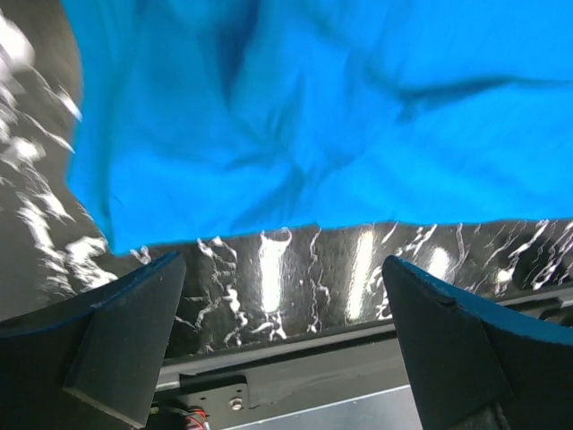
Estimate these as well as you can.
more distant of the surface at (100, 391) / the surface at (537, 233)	the surface at (537, 233)
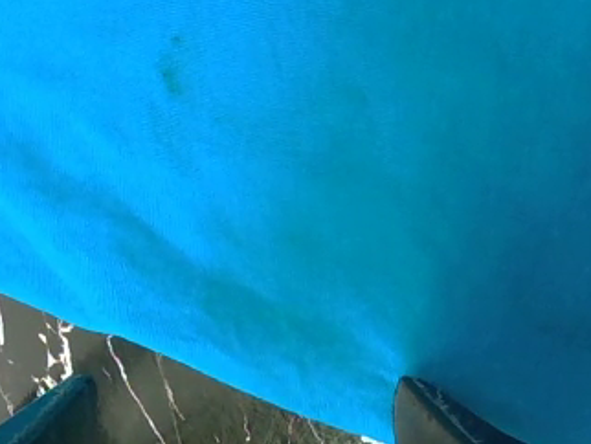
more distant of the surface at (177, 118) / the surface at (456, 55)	the surface at (177, 118)
